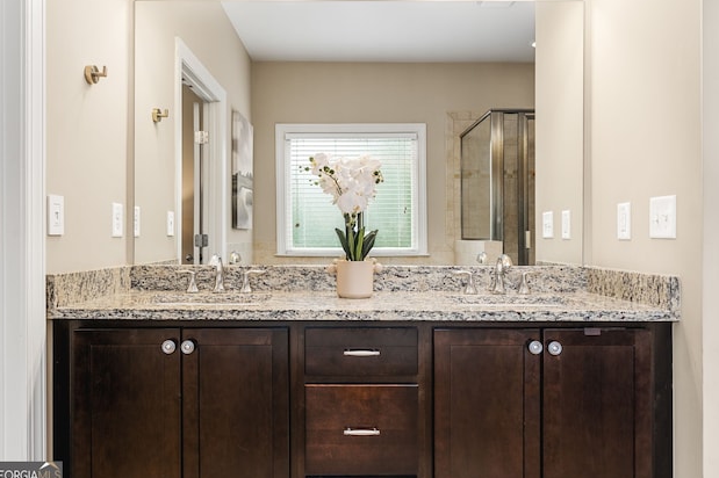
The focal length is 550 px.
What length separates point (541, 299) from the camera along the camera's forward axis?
204 centimetres

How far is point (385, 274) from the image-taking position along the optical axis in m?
2.16

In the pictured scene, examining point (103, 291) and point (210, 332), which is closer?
point (210, 332)

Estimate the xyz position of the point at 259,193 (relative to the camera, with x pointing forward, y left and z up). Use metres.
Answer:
(2.20, 0.40, 0.18)

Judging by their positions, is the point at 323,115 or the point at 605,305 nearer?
the point at 605,305

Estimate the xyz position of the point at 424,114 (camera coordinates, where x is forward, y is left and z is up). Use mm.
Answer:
(2203, -259, 496)

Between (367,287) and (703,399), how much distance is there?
104 cm

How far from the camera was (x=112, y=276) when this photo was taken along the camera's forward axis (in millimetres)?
1995

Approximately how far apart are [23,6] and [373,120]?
3.92 feet

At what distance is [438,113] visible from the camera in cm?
219

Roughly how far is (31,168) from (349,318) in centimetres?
98

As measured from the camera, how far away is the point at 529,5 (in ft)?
7.16

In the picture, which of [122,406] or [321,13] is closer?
[122,406]

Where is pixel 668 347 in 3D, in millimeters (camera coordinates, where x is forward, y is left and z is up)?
(1604, -895, -315)

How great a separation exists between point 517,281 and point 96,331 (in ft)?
4.89

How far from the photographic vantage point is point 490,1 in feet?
7.11

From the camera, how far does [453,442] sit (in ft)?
5.30

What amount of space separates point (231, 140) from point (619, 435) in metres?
1.71

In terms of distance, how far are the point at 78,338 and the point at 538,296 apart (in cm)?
159

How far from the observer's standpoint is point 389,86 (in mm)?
2221

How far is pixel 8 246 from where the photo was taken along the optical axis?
1.52 m
